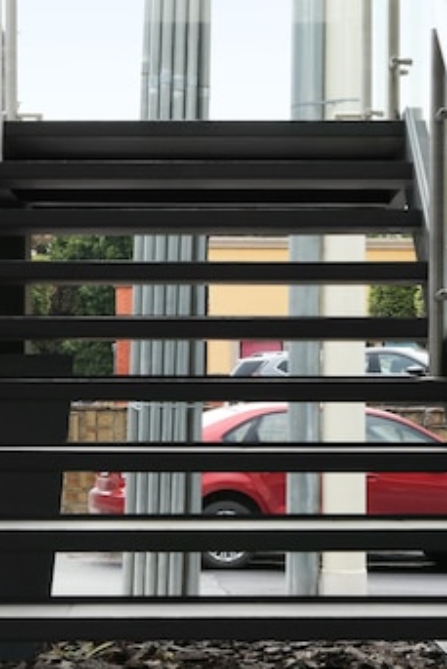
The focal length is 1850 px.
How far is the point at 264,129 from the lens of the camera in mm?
7888

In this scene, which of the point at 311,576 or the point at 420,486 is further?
the point at 420,486

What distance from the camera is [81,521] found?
567cm

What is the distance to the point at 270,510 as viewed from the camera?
529 inches

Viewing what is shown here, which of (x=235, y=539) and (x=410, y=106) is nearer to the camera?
(x=235, y=539)

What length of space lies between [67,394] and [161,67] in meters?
3.58

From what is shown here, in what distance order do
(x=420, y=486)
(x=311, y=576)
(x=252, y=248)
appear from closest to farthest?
(x=311, y=576) → (x=420, y=486) → (x=252, y=248)

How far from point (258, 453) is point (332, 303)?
15.1ft

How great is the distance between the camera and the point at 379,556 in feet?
46.3

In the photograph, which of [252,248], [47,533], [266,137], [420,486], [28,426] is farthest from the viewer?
[252,248]

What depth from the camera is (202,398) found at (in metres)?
6.01

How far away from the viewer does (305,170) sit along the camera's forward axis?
7327mm

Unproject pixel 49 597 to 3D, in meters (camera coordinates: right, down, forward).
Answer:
(-0.52, 0.79, 5.57)

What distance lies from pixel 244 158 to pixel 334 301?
8.45ft

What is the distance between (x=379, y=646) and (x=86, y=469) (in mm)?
2979

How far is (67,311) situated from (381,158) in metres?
19.0

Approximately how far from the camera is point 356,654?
312 inches

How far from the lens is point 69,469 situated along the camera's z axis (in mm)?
5653

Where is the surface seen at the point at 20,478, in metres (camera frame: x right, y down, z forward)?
(-0.75, 0.53, 6.83)

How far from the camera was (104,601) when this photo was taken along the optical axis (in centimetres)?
554

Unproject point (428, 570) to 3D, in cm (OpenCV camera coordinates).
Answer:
(154, 177, 1397)

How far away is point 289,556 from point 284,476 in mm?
2736

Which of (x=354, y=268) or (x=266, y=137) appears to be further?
(x=266, y=137)
